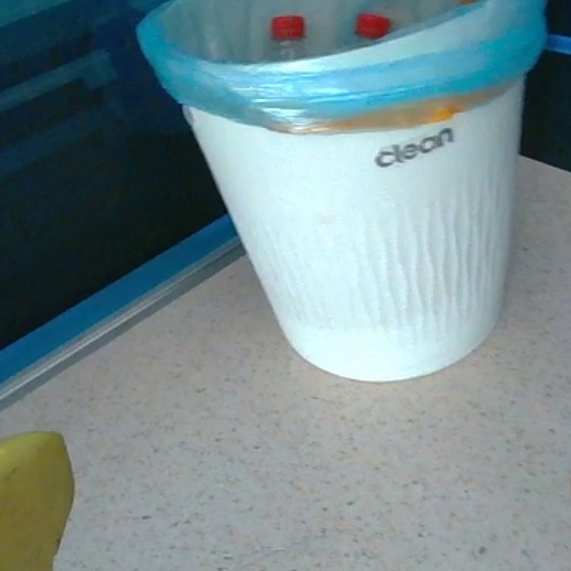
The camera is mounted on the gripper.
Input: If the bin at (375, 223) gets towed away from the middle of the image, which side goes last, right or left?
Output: Left.
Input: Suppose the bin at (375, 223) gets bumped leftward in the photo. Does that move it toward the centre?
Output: Yes.
